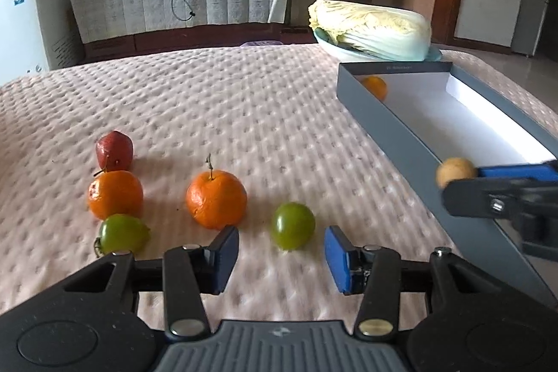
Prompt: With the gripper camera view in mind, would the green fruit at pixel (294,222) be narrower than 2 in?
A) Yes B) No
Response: A

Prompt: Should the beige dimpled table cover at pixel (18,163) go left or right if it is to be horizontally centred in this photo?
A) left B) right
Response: B

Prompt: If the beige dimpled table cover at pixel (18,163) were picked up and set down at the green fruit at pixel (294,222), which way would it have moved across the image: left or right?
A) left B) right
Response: B

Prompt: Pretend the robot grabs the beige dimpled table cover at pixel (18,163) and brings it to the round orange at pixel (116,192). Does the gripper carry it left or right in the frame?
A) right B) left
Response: A

